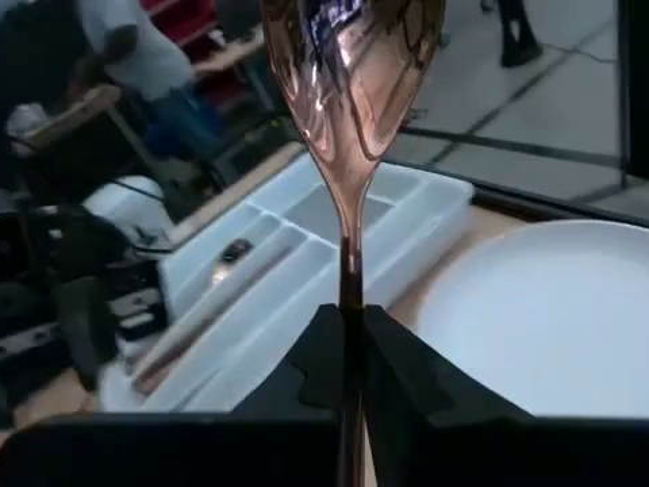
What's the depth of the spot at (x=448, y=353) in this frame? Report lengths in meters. 0.324 meters, roughly.
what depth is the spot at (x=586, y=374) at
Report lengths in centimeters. The depth is 27.8 centimeters.
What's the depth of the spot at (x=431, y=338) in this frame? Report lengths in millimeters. It's about 331 millimeters away.
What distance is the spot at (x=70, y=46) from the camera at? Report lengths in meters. 2.970 meters from the camera.
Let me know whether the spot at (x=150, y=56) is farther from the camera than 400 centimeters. Nope
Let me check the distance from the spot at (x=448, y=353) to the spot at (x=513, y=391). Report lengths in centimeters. roughly 5.0 centimeters
